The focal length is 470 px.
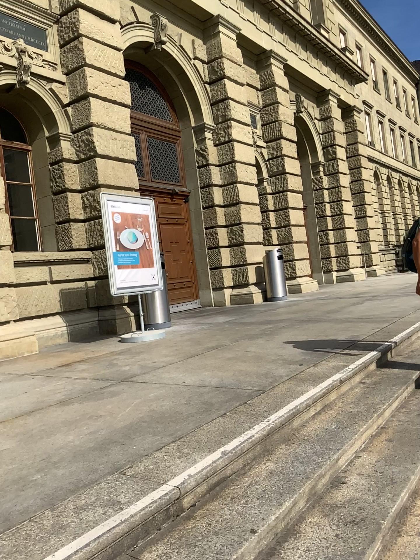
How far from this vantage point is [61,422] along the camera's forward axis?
2906 millimetres

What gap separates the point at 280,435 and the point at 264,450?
214 millimetres

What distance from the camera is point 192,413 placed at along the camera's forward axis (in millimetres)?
2768

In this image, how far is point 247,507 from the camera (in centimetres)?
190

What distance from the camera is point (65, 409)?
3.20 m

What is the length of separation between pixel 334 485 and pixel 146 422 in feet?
3.50

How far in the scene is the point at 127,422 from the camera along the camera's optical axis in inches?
107

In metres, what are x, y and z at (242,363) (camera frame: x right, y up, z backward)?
(0.28, -0.75, -3.94)

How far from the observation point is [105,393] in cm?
345

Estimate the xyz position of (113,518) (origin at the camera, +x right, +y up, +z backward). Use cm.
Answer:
(-33, -85, -163)

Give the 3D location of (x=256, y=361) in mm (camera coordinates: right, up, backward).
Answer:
(401, -743, -3992)

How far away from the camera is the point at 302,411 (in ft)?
9.69

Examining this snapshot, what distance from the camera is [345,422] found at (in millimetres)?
2787

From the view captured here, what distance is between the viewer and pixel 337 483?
231 cm

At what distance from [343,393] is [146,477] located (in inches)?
71.7
